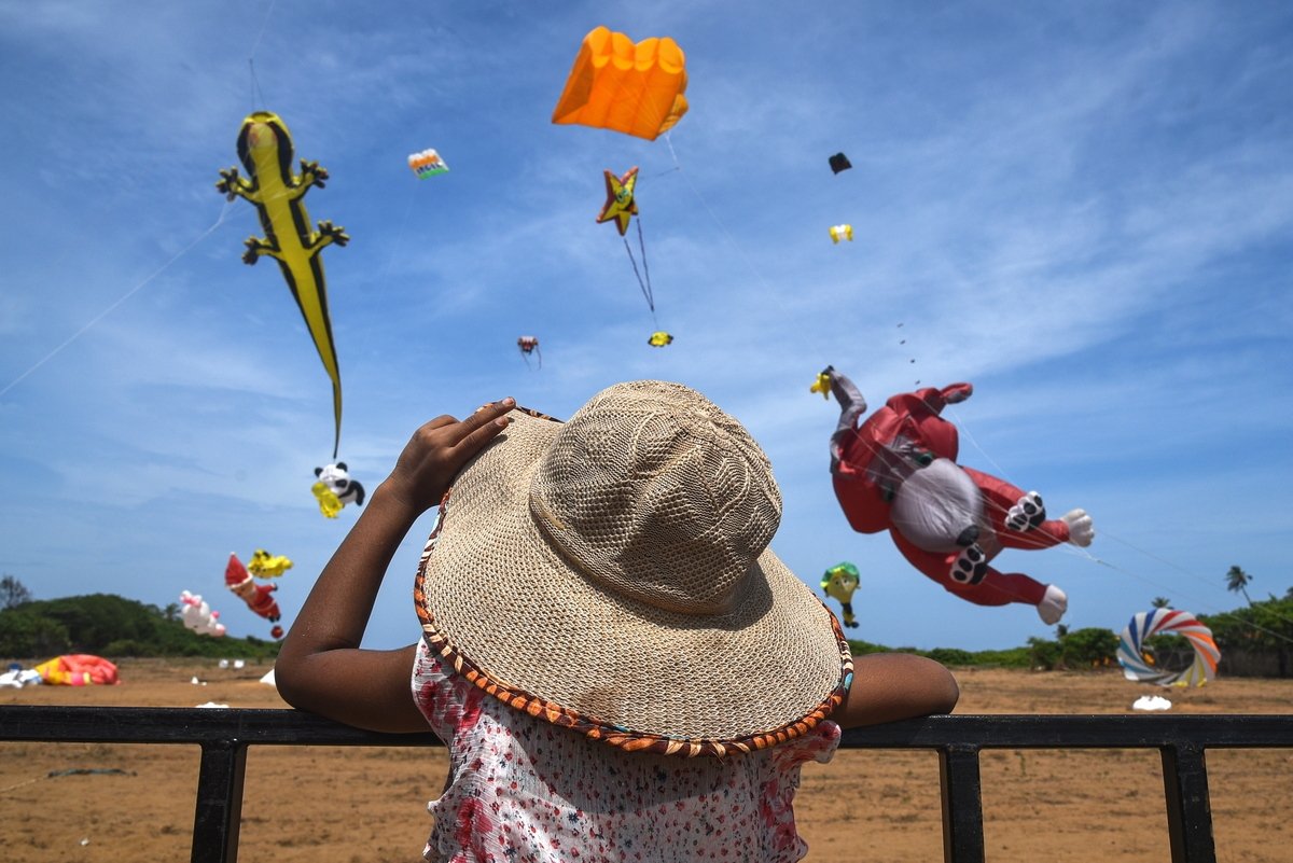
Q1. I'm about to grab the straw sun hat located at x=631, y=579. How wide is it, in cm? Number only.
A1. 37.0

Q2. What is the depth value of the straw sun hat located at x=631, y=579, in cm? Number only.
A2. 108.5

